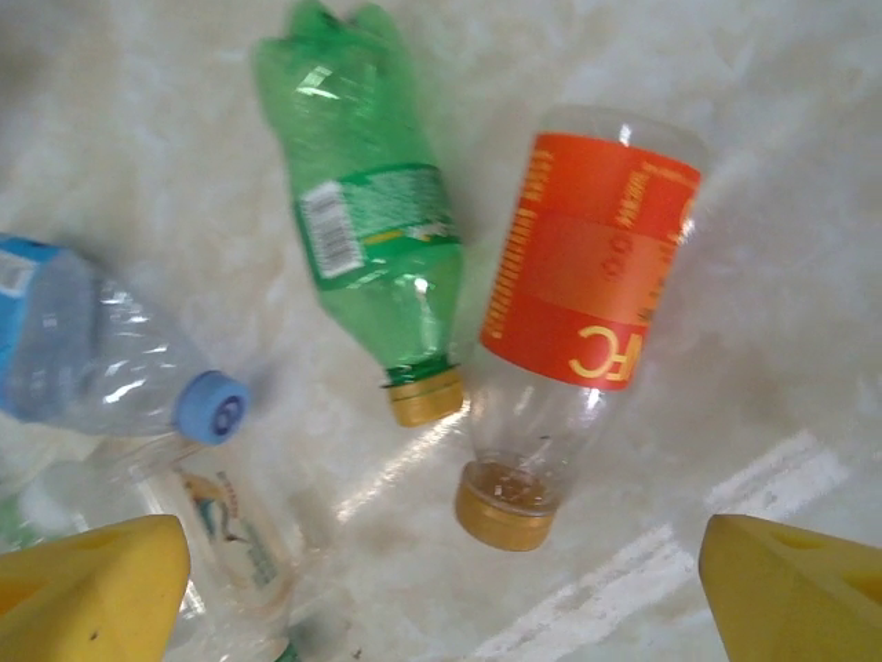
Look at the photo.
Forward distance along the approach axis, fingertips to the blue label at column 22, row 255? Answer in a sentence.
Only counting the approach direction, the blue label at column 22, row 255 is forward of the fingertip plane by 18.4 cm.
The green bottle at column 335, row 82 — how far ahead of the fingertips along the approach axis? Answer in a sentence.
Ignoring sideways offset, the green bottle at column 335, row 82 is ahead of the fingertips along the gripper's pointing direction by 14.4 cm.
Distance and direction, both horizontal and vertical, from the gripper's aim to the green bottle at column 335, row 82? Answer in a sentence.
Centering the claw on the green bottle at column 335, row 82 means moving it 3.8 cm to the left and 7.1 cm up.
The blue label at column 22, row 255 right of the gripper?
no
